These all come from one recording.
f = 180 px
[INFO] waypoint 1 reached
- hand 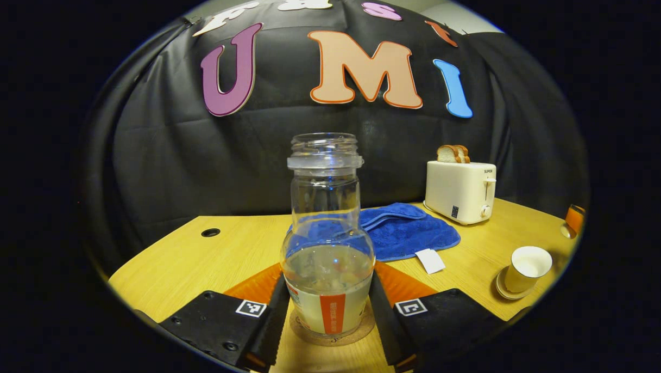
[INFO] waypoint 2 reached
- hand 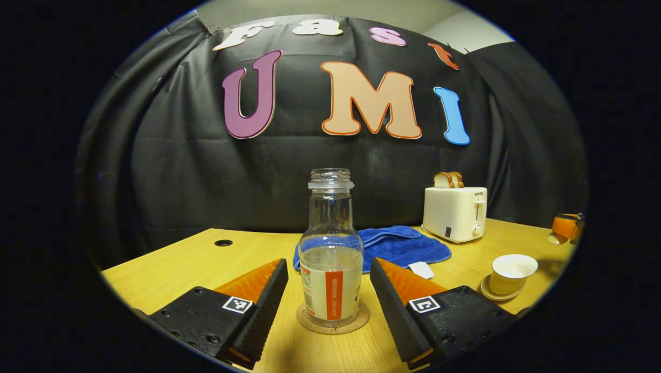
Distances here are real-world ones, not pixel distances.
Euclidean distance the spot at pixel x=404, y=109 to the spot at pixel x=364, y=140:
20.1 centimeters.
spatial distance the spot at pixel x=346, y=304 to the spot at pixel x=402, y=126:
54.6 centimeters.
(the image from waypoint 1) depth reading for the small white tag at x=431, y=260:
20.8 centimeters.
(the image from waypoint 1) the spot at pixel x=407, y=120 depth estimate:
43.4 centimeters.
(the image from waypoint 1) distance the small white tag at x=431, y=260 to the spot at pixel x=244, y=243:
35.3 centimeters.
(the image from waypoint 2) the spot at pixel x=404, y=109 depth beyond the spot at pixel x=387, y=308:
40.6 centimeters.
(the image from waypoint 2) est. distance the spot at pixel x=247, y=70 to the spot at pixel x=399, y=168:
65.7 centimeters.
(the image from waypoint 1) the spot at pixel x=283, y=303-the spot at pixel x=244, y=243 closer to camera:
The spot at pixel x=283, y=303.
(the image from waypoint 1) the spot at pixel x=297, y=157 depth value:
9.0 centimeters.
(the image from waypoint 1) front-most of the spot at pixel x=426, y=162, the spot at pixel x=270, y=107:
The spot at pixel x=270, y=107.
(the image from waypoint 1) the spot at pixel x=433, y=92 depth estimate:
41.9 centimeters.
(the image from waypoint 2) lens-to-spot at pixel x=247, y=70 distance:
43.8 centimeters.
